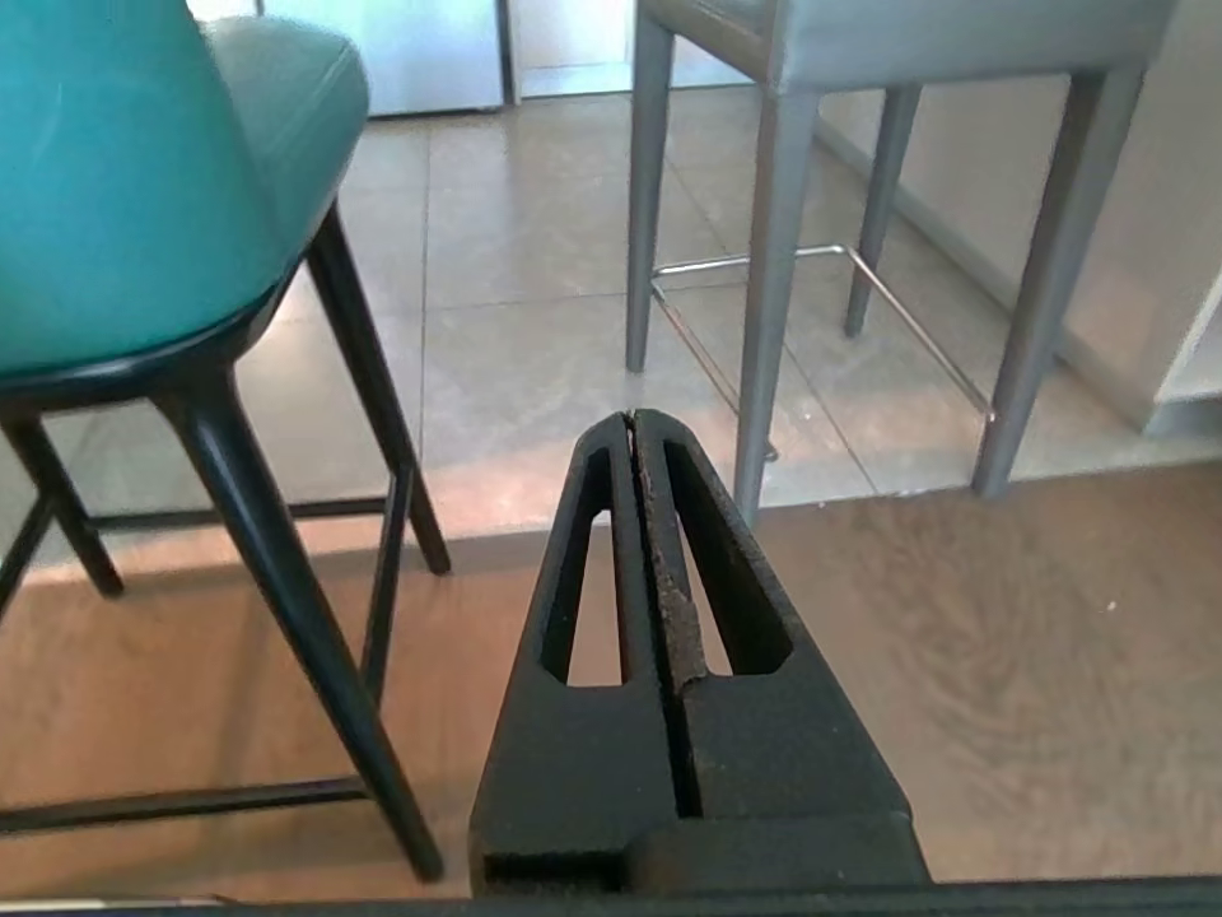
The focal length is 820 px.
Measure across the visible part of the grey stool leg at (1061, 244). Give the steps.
True size ≈ 52.0 cm
Endpoints: (992, 496), (1109, 72)
Apparent size = √((1109 − 992)² + (496 − 72)²) = 440 px
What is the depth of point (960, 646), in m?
0.902
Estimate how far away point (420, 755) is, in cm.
81.8
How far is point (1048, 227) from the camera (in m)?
0.868
